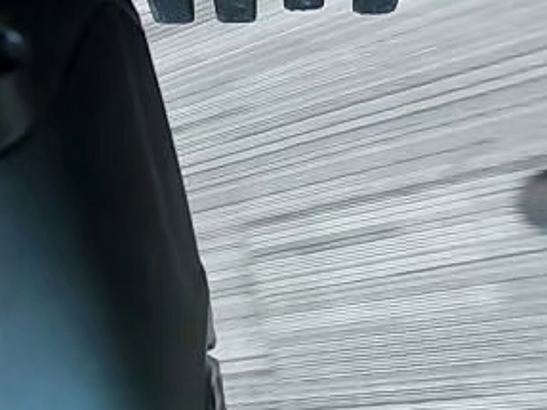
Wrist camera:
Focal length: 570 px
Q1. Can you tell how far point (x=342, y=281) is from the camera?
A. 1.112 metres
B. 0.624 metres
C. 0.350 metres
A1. B

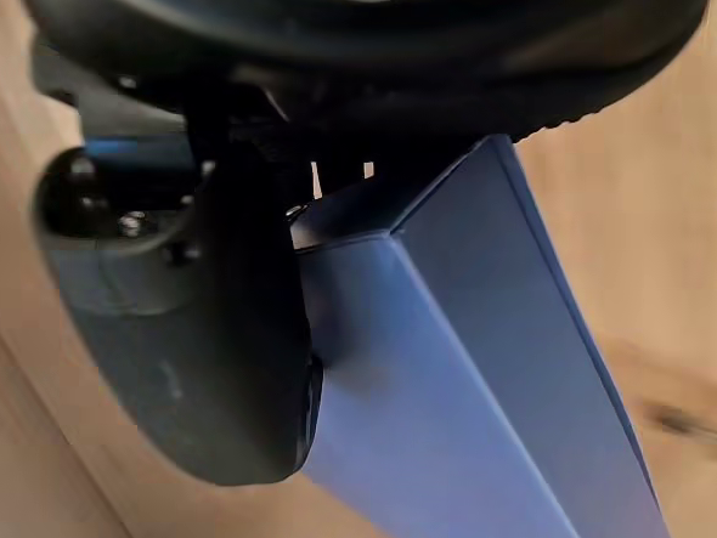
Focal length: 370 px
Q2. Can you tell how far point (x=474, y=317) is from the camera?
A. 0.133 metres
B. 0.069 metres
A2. B

